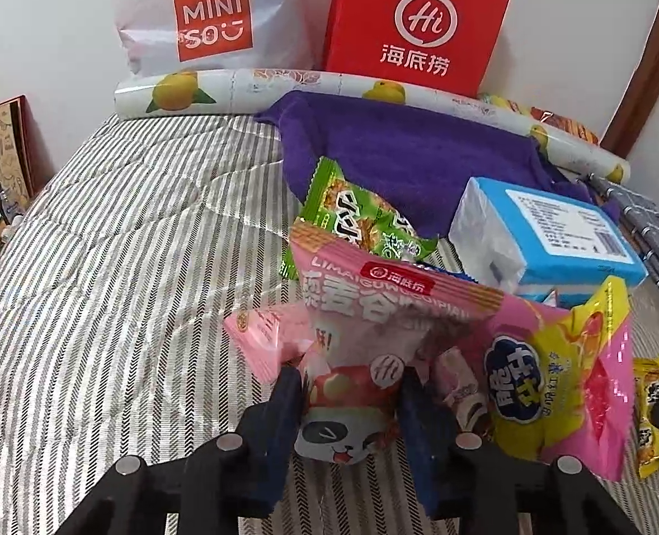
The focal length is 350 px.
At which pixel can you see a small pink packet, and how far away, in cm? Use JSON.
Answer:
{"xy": [264, 332], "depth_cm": 15.9}

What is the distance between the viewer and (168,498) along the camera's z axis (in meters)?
0.061

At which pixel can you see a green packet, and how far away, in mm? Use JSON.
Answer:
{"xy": [359, 220], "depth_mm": 192}

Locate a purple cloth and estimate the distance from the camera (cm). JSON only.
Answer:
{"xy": [409, 147], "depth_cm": 36.6}

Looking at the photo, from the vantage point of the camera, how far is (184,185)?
264 millimetres

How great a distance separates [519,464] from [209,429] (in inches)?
4.90

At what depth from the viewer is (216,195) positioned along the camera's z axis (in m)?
0.260

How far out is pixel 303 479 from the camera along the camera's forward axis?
12.5 cm

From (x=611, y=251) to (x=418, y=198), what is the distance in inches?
6.15

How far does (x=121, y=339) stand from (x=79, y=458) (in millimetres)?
69

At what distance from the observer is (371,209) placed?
0.641ft

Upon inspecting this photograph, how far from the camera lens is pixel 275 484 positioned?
0.226 feet

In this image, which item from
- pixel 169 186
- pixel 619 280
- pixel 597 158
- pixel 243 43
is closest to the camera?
pixel 619 280

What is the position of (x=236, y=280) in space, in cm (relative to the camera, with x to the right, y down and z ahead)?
(-5.5, 0.7, 20.1)

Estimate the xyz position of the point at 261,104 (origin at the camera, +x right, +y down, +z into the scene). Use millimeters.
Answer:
(-80, -189, 363)

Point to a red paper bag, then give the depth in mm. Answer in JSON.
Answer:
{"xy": [420, 8], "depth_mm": 336}

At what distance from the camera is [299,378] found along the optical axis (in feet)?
0.368

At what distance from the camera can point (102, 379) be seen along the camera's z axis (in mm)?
139

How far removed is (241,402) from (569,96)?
2.597ft

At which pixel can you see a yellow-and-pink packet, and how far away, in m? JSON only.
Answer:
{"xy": [572, 371], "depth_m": 0.106}

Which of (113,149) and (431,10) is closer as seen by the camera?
(113,149)

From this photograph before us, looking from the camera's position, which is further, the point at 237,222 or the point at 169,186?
the point at 169,186

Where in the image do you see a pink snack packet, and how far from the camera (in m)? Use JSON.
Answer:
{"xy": [381, 326], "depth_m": 0.114}
